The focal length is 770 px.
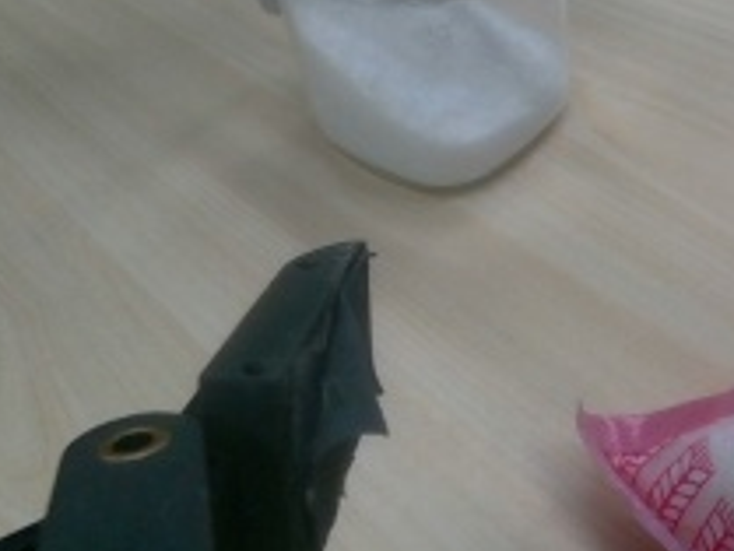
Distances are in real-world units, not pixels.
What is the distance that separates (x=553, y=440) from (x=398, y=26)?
0.360ft

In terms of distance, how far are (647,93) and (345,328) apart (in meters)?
0.199

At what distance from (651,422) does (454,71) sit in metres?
0.109

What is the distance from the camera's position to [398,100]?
21.3cm

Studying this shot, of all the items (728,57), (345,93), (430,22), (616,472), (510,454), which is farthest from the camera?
(728,57)

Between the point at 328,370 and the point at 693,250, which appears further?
the point at 693,250

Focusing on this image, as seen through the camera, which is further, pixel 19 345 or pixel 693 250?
pixel 19 345

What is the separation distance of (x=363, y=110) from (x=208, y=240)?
0.062m

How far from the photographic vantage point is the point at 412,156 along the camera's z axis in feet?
0.737

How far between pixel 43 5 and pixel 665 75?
0.918 feet

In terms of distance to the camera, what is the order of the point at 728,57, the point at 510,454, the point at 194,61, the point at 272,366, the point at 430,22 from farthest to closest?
the point at 194,61, the point at 728,57, the point at 430,22, the point at 510,454, the point at 272,366

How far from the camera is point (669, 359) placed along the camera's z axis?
7.05 inches

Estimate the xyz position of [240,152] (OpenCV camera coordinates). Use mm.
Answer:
(-41, -42, 268)

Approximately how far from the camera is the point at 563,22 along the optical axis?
22.7cm

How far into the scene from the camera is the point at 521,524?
0.531 ft

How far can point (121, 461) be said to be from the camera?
0.067 meters

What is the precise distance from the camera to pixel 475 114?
21.8 cm

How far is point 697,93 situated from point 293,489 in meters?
0.221

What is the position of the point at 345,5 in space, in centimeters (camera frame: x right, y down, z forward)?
(-0.5, -6.9, 19.5)

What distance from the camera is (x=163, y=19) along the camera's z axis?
1.118ft

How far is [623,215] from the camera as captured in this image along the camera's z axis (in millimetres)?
212

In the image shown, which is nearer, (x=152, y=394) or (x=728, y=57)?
(x=152, y=394)

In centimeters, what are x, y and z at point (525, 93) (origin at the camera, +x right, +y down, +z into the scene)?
(4.8, -5.5, 22.4)
